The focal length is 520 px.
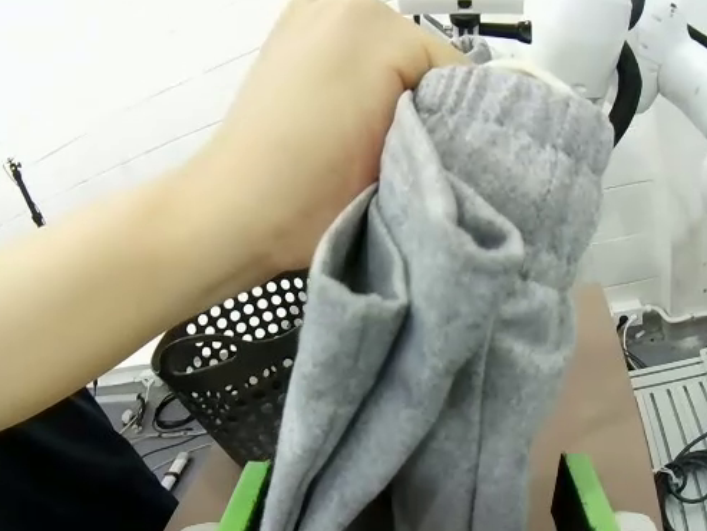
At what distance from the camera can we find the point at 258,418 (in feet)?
1.79

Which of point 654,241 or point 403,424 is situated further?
point 654,241

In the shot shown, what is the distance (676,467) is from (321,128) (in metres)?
0.63

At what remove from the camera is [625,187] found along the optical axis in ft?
5.16

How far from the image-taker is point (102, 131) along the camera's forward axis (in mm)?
1934

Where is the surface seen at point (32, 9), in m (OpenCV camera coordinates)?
(-1.312, -1.096, 1.689)

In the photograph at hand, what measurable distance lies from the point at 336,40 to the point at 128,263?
0.10 m

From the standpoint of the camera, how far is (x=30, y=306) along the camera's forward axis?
15.8 centimetres

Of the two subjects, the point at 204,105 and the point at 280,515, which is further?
the point at 204,105

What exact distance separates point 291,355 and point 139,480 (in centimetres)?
30.2

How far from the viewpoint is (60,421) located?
0.53 m

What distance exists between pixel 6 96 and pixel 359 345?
254.3 cm

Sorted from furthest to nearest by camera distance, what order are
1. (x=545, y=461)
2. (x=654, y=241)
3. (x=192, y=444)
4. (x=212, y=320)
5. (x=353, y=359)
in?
(x=192, y=444)
(x=654, y=241)
(x=212, y=320)
(x=545, y=461)
(x=353, y=359)

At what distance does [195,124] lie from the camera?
1849mm

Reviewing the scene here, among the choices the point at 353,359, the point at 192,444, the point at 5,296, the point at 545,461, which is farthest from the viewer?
the point at 192,444

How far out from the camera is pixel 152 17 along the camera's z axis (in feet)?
5.49

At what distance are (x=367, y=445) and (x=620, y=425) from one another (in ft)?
1.71

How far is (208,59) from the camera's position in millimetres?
1722

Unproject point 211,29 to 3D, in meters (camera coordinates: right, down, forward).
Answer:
(-0.491, -0.843, 1.670)

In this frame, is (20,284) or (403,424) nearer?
(403,424)

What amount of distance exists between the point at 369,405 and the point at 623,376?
22.98 inches

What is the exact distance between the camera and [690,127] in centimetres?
140.3

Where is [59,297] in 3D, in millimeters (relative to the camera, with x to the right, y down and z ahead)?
(-101, 10, 159)
